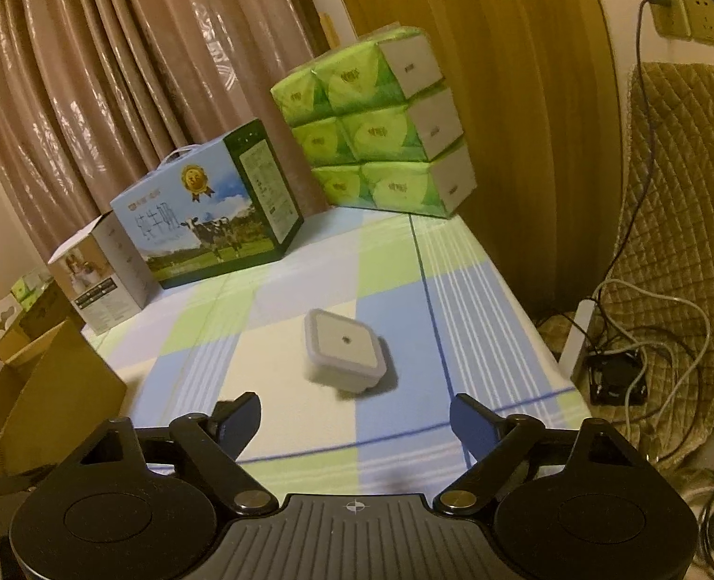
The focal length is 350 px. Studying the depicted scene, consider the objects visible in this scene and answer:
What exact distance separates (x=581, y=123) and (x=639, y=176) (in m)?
0.16

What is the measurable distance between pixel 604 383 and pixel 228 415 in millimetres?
625

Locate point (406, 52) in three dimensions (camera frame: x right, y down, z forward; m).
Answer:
(0.058, -0.282, 0.344)

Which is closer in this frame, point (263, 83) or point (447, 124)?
point (447, 124)

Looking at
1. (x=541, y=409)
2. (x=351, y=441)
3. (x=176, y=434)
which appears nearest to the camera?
(x=176, y=434)

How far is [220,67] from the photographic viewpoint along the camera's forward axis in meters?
1.07

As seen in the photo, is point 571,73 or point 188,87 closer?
point 571,73

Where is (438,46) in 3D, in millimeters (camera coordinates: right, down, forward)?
(130, -396, 458)

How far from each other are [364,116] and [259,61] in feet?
3.41

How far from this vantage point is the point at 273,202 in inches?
20.48

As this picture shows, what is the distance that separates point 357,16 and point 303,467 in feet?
1.96

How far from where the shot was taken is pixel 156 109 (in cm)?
112.9

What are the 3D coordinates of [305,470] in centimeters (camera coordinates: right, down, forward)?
(-3.9, 13.4, 23.6)

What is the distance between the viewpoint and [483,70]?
481 mm

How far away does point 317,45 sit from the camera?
1096 mm

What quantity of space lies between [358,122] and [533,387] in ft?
1.26

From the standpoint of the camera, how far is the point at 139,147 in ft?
3.89

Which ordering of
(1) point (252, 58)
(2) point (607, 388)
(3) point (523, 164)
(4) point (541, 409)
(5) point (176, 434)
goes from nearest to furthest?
(5) point (176, 434) → (4) point (541, 409) → (2) point (607, 388) → (3) point (523, 164) → (1) point (252, 58)

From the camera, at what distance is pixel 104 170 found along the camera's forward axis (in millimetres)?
1228

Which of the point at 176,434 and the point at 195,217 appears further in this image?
the point at 195,217

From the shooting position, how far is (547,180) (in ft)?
1.98

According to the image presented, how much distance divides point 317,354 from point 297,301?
0.592ft

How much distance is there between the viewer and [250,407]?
11.6cm
